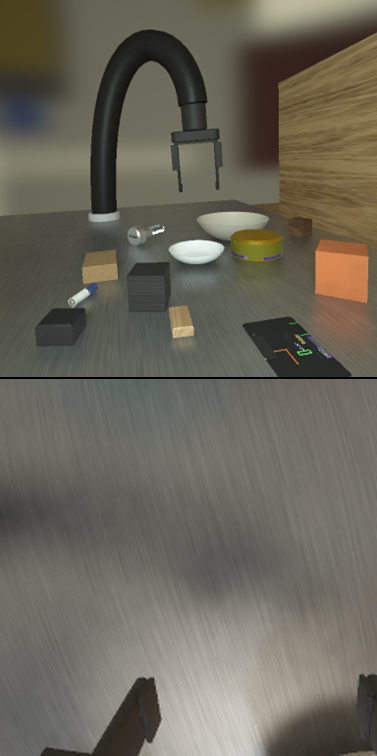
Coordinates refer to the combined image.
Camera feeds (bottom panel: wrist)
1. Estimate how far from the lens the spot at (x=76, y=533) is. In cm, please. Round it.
24 centimeters
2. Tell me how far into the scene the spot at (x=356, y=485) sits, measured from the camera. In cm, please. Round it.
21 centimeters
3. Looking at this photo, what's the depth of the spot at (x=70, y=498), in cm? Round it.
24 centimeters
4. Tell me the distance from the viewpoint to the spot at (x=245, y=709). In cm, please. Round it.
24 centimeters
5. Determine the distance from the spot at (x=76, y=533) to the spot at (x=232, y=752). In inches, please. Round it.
7 inches
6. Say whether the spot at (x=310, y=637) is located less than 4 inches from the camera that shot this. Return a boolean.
false
